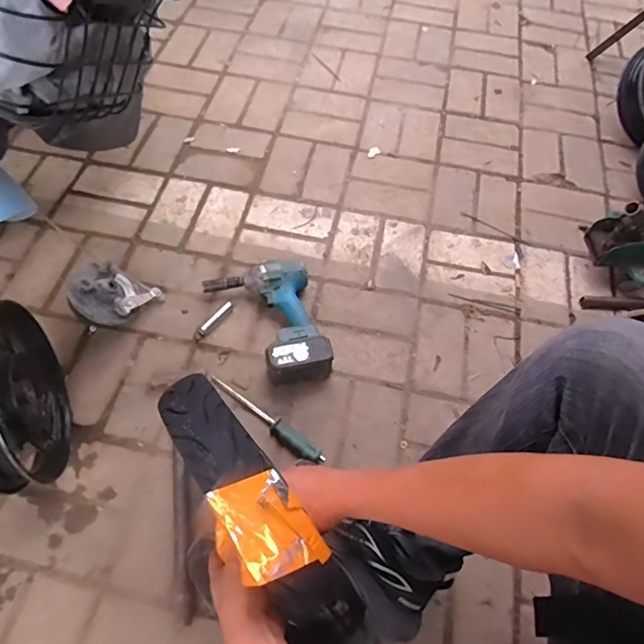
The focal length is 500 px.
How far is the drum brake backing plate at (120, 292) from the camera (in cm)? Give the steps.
Edge pixels: (66, 295), (164, 295)
Physical span parallel to the image plane ≈ 17.7 cm
Apparent span = 164 − 66 = 98 px
Depth = focal length × physical span ÷ apparent span = 500 × 17.7 ÷ 98 = 90.3 cm
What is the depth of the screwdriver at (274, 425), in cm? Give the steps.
Edge pixels: (211, 375), (321, 463)
Physical span parallel to the image plane ≈ 23.8 cm
Apparent span = √((321 − 211)² + (463 − 375)²) = 141 px
Depth = focal length × physical span ÷ apparent span = 500 × 23.8 ÷ 141 = 84.4 cm
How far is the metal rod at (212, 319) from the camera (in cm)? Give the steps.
Edge pixels: (195, 338), (232, 303)
Physical span parallel to the image plane ≈ 9.6 cm
Apparent span = √((232 − 195)² + (338 − 303)²) = 51 px
Depth = focal length × physical span ÷ apparent span = 500 × 9.6 ÷ 51 = 94.1 cm
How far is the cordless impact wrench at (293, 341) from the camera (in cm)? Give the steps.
Edge pixels: (256, 264), (295, 383)
Physical span parallel to the image plane ≈ 22.6 cm
Apparent span = √((295 − 256)² + (383 − 264)²) = 125 px
Depth = focal length × physical span ÷ apparent span = 500 × 22.6 ÷ 125 = 90.4 cm
